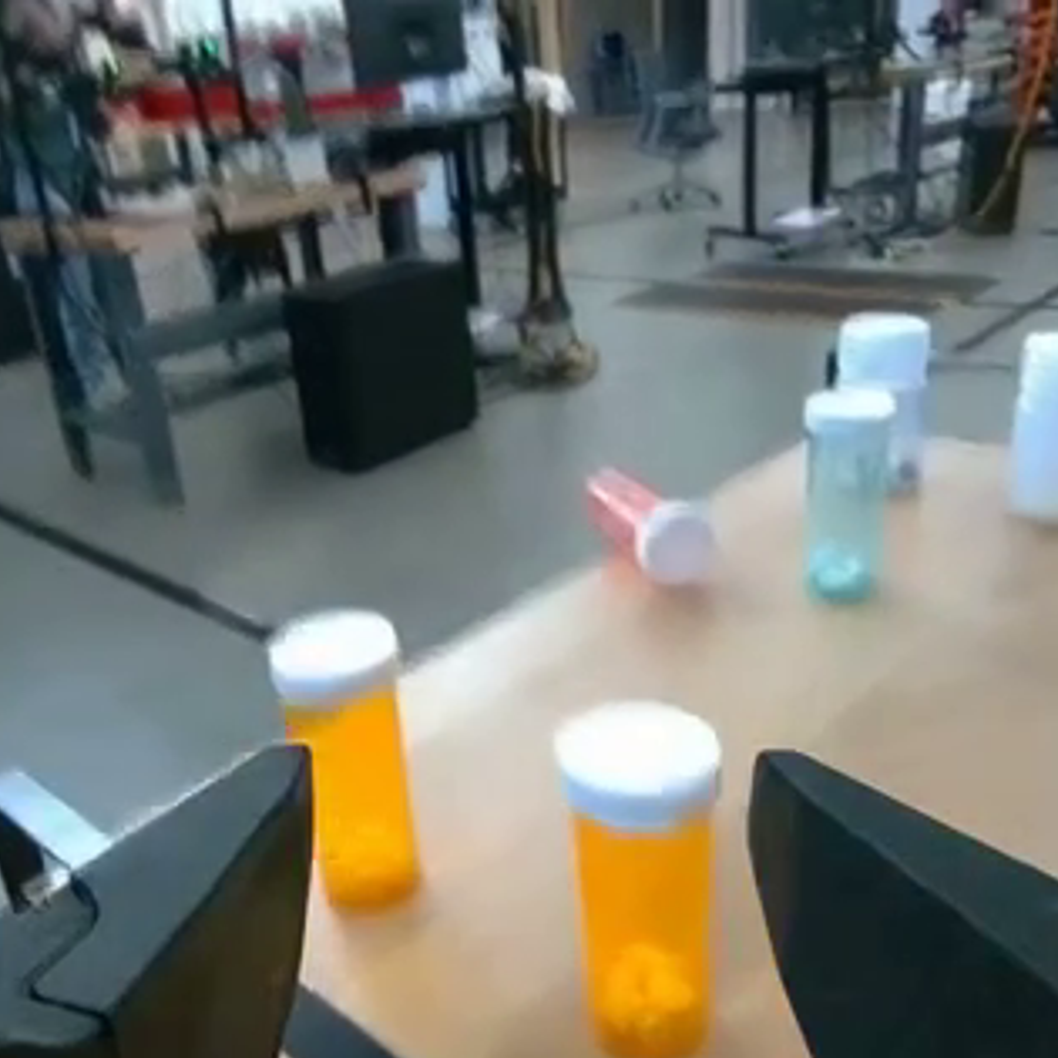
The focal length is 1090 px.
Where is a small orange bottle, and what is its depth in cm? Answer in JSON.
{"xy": [636, 750], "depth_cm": 17.7}
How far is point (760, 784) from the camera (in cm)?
10.6
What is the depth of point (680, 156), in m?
6.009
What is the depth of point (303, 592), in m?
2.724
